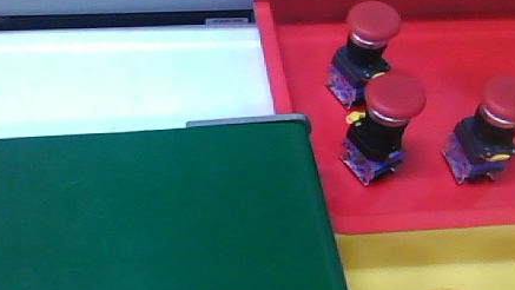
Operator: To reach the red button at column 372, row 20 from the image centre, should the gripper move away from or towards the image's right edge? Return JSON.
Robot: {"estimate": "towards"}
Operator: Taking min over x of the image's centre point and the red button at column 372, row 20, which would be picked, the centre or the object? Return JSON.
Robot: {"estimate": "the centre"}
